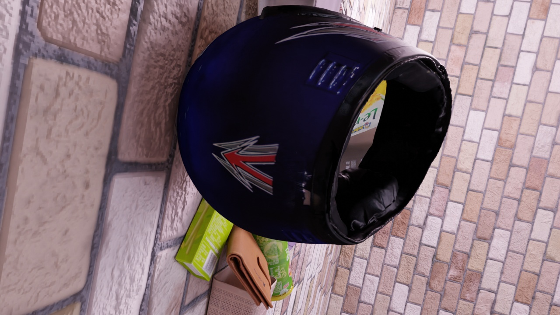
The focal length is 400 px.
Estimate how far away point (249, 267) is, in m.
0.60
